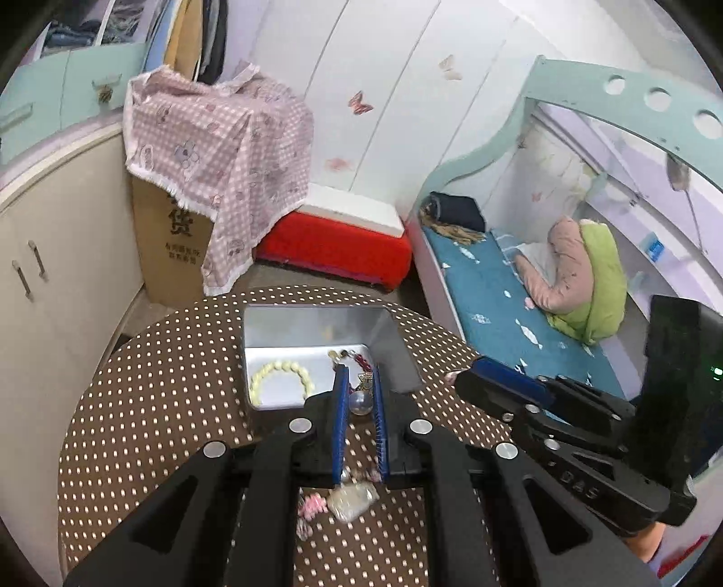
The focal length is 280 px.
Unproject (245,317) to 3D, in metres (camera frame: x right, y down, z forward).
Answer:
(-0.101, 0.013, 0.226)

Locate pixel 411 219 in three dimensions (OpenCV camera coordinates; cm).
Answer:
(28.4, -48.6, 156.2)

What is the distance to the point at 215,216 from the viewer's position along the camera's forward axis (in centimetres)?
66.0

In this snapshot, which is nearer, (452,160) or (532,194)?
(452,160)

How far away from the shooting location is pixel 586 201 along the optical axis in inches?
55.19

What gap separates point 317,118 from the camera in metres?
1.176

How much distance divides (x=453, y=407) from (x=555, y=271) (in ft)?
4.316

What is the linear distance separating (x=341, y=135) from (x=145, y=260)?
1101 millimetres

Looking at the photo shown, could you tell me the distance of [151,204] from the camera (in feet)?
2.298

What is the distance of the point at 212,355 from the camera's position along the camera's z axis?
24.6 centimetres

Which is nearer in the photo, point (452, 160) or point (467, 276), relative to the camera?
point (467, 276)

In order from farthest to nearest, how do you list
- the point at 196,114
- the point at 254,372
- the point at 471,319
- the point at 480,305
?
the point at 480,305 > the point at 471,319 > the point at 196,114 > the point at 254,372

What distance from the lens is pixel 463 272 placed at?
3.837ft

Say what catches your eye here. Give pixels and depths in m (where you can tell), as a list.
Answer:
- small clear bag (353,497)
- red-bead chain (362,361)
- red stool (335,248): 1.331 m
- blue sheet (488,293): 1.127 m
- silver tin tray (312,325): 0.265 m
- clear ball (362,402)

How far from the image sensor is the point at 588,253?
1050 millimetres

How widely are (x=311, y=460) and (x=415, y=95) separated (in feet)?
5.017

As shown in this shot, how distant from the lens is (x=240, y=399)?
227 mm

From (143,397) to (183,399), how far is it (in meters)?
0.043
